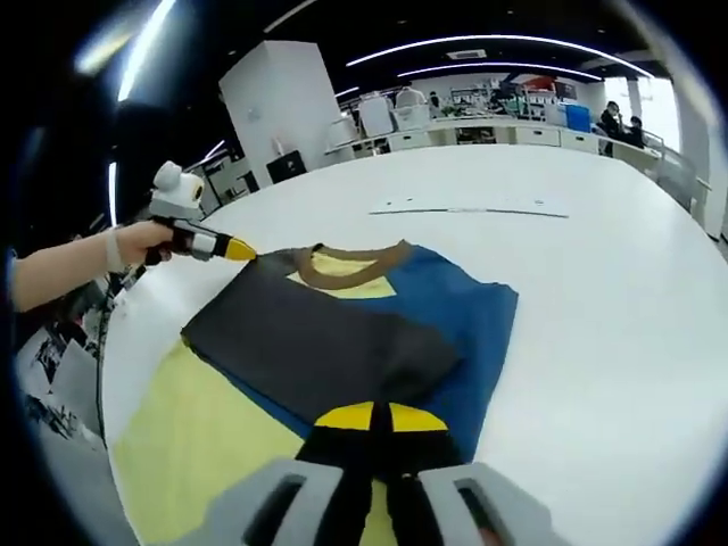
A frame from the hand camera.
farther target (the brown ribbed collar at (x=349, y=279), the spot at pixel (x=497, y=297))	the brown ribbed collar at (x=349, y=279)
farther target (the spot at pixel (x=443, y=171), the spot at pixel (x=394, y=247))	the spot at pixel (x=443, y=171)
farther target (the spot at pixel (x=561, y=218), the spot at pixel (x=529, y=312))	the spot at pixel (x=561, y=218)
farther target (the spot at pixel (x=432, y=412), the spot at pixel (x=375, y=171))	the spot at pixel (x=375, y=171)
